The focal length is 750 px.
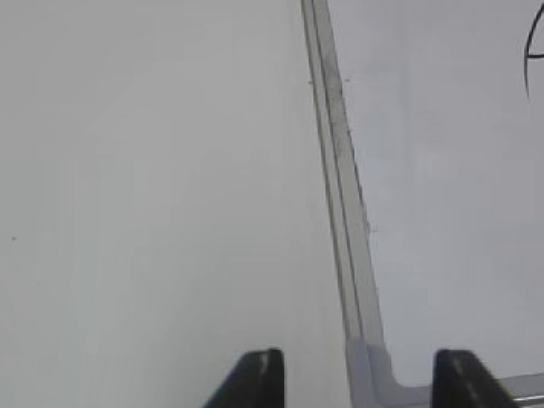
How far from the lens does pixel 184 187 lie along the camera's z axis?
466 mm

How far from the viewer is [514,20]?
1.649 ft

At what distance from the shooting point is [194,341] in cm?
39.7

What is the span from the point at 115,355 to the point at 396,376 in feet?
0.48

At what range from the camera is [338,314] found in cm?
39.2

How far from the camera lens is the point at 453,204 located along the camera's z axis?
41.7 cm

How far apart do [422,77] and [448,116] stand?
0.04 meters

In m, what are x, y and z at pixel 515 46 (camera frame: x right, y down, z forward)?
(0.161, -0.104, 0.487)

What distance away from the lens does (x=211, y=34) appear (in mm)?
555

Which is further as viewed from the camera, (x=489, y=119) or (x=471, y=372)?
(x=489, y=119)

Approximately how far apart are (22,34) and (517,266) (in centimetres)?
40.8

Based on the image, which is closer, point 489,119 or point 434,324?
point 434,324

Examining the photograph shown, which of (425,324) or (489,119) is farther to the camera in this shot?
(489,119)

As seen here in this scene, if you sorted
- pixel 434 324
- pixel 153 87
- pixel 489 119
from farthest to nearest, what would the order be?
1. pixel 153 87
2. pixel 489 119
3. pixel 434 324

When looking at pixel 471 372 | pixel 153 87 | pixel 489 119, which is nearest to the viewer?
pixel 471 372

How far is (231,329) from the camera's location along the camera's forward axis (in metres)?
0.40

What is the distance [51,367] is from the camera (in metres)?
0.40

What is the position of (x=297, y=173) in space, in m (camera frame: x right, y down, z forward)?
(0.015, -0.019, 0.458)

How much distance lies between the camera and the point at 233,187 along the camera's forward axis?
459mm

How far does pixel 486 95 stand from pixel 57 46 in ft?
1.03

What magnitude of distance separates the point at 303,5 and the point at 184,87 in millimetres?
111

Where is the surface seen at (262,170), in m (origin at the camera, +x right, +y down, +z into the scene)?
(-0.006, -0.021, 0.464)

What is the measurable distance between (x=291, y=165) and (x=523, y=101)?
0.15m
